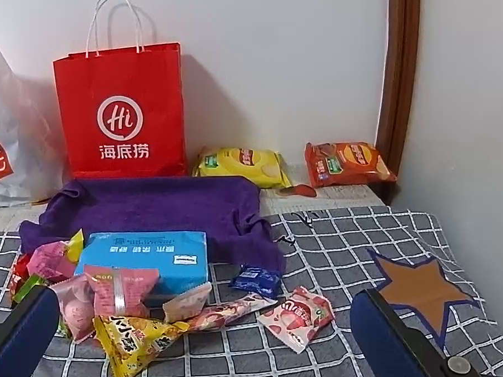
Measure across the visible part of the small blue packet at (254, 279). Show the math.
True size ≈ 5.3 cm
Edge pixels: (237, 275), (277, 286)
Apparent size = sqrt((277 - 237)^2 + (286 - 275)^2) = 41 px
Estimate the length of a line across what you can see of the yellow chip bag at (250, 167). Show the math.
True size ≈ 17.6 cm
Edge pixels: (196, 164), (283, 170)
Apparent size = sqrt((283 - 196)^2 + (170 - 164)^2) = 87 px
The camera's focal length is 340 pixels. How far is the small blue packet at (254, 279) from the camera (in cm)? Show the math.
Depth = focal length * true size / apparent size = 340 * 5.3 / 41 = 44.0 cm
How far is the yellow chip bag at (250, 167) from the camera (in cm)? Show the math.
Depth = focal length * true size / apparent size = 340 * 17.6 / 87 = 68.8 cm
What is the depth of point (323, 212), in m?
0.57
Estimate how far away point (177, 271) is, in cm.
37.7
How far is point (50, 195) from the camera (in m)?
0.65
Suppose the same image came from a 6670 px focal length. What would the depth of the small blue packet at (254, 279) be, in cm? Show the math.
Depth = focal length * true size / apparent size = 6670 * 5.3 / 41 = 862.2 cm
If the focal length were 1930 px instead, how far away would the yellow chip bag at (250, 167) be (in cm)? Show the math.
Depth = focal length * true size / apparent size = 1930 * 17.6 / 87 = 390.4 cm
